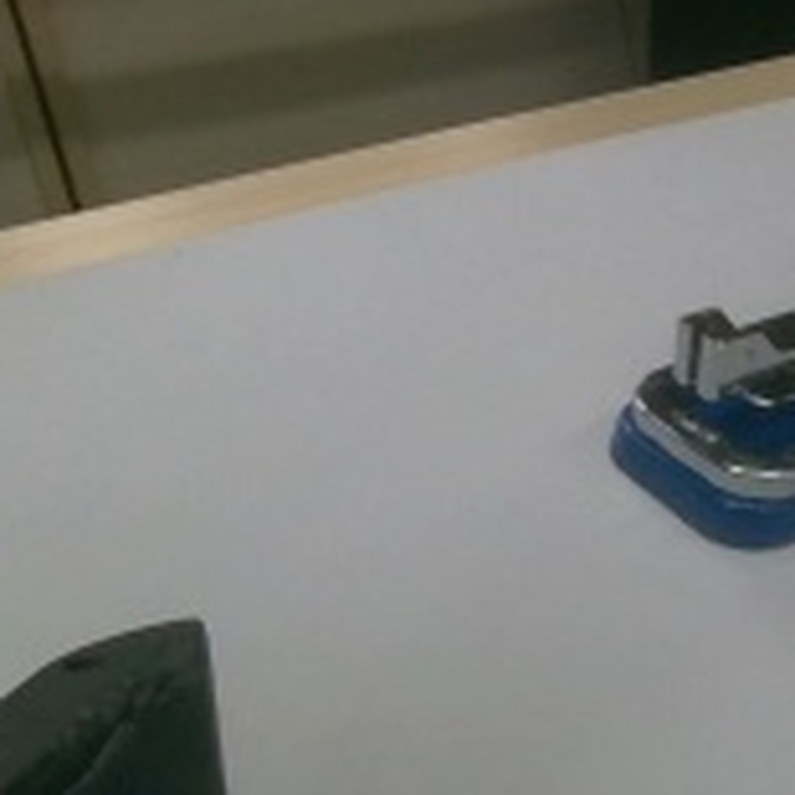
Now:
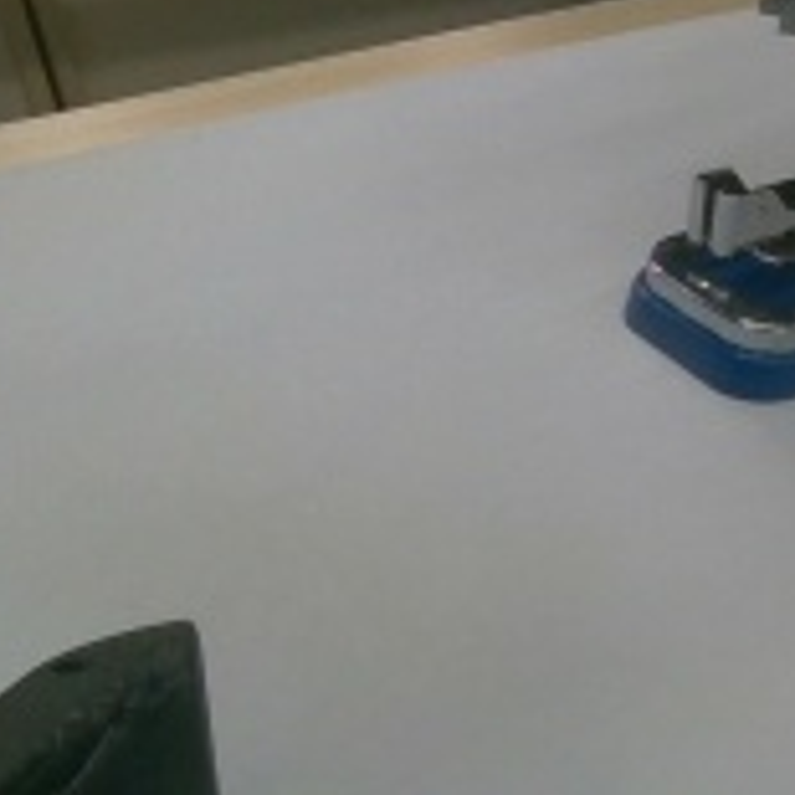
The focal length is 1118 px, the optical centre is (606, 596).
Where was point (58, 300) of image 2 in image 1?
[27, 435]
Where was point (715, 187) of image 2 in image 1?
[701, 329]
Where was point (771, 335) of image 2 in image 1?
[761, 481]
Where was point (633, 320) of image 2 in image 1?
[620, 458]
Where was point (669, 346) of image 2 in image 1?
[656, 486]
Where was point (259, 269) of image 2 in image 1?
[235, 400]
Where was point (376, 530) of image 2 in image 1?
[344, 702]
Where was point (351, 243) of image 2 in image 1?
[331, 370]
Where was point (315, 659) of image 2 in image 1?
out of view
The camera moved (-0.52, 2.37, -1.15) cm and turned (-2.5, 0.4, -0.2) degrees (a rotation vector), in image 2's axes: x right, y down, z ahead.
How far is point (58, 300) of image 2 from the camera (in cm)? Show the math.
Match in image 1: (27, 435)
Lens distortion: small
Without the rotation = (27, 435) rotated by (2.5, -0.4, 0.2) degrees = (13, 382)
Shift in y = 382 - 300 = 82 px
Pixels from centre = 382 - 596 = -214 px
Depth = (focal length * move down - pixels from centre * move ahead) / shift = (1118 * 2.37 - (-214) * (-1.15)) / 82 = (2649.66 - 246.1) / 82 = 2403.56 / 82 = 29.3 cm
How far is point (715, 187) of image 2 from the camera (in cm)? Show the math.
Match in image 1: (701, 329)
Lens distortion: small
Without the rotation = (701, 329) rotated by (2.5, -0.4, 0.2) degrees = (695, 277)
Shift in y = 277 - 187 = 90 px
Pixels from centre = 277 - 596 = -319 px
Depth = (focal length * move down - pixels from centre * move ahead) / shift = (1118 * 2.37 - (-319) * (-1.15)) / 90 = (2649.66 - 366.85) / 90 = 2282.81 / 90 = 25.4 cm
